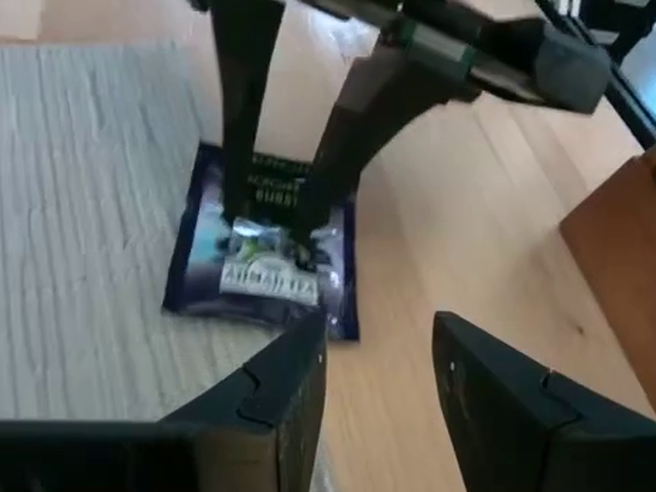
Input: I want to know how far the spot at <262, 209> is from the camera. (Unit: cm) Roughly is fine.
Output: 19
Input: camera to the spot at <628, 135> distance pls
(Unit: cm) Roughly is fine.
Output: 31
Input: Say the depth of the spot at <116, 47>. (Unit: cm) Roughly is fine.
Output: 22
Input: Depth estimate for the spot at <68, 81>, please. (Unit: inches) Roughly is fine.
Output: 8
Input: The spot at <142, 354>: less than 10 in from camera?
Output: Yes.
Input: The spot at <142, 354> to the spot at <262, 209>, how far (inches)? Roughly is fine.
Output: 3
